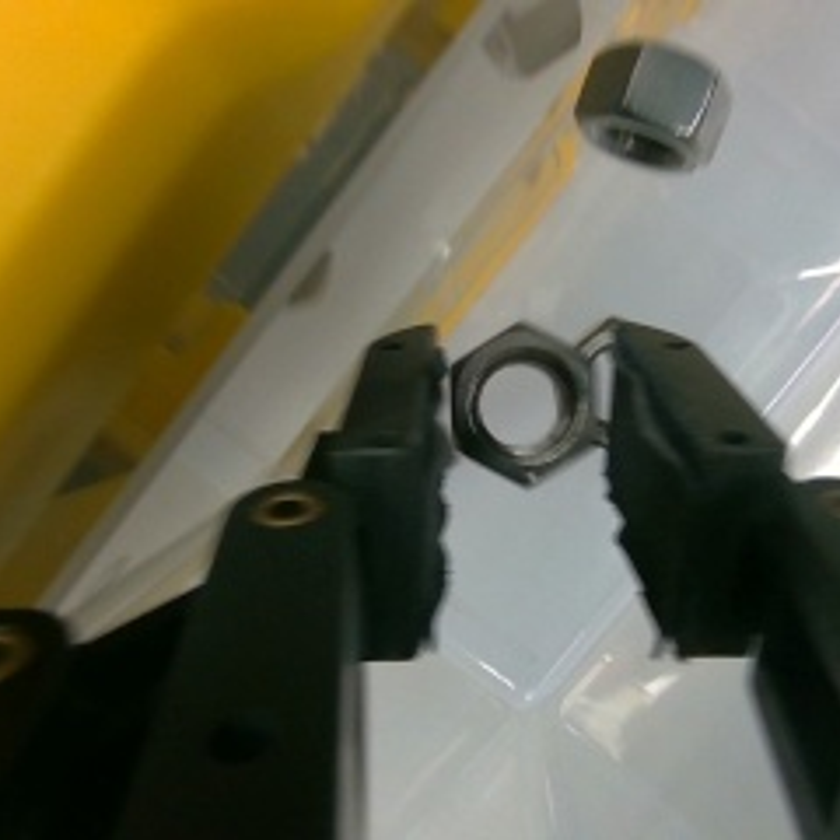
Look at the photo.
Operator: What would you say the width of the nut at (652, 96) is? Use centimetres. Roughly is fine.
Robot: 2 cm
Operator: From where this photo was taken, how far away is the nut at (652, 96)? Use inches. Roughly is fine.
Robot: 4 in
